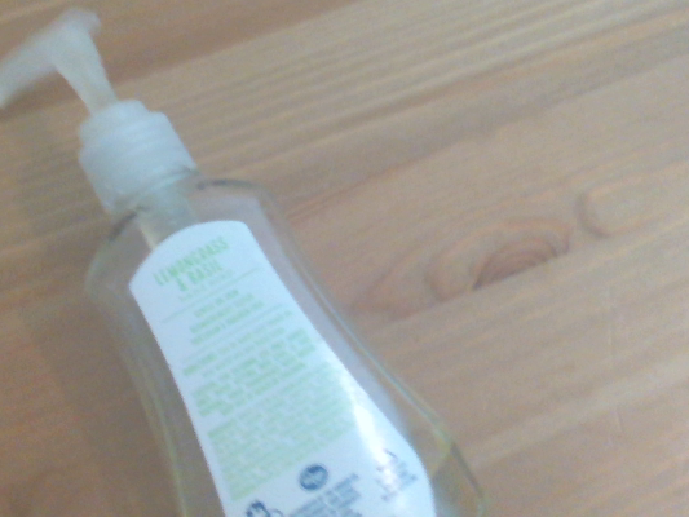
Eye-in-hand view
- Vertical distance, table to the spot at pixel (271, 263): 3.7 cm.
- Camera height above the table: 24.5 cm.
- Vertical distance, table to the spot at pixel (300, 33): 0.0 cm.
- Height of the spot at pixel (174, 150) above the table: 2.9 cm.
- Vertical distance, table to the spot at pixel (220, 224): 3.9 cm.
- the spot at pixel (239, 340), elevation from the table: 4.3 cm.
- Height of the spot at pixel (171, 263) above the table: 4.1 cm.
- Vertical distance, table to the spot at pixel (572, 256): 0.0 cm.
